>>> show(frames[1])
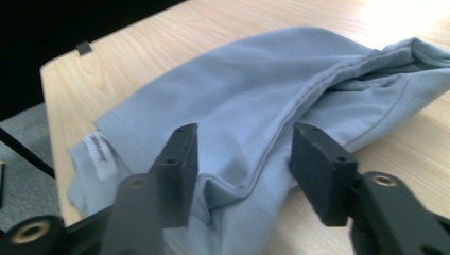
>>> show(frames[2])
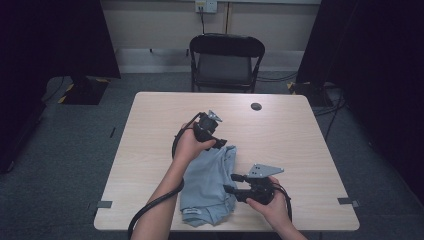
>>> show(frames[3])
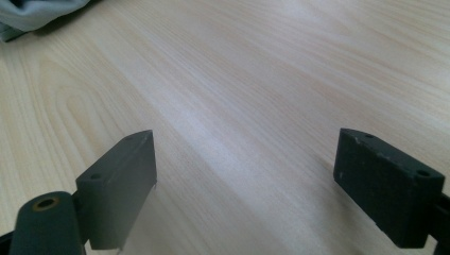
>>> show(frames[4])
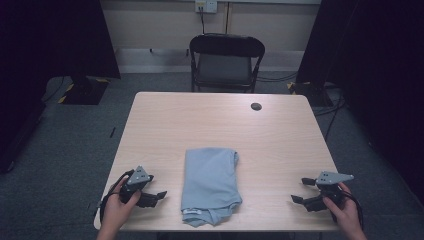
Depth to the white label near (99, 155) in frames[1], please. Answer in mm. 182
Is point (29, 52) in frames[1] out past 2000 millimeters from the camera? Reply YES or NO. NO
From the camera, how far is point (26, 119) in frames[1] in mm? 1478
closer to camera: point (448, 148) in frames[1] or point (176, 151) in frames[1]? point (176, 151) in frames[1]
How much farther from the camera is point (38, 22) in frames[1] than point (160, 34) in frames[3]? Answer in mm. 879
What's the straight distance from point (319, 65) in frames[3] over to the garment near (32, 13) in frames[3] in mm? 210
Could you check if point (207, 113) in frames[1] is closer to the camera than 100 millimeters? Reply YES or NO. NO
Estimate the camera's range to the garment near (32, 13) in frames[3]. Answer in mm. 171
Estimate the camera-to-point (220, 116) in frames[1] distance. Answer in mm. 193
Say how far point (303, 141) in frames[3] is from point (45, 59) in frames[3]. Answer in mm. 190
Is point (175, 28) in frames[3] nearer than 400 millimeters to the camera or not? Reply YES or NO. YES
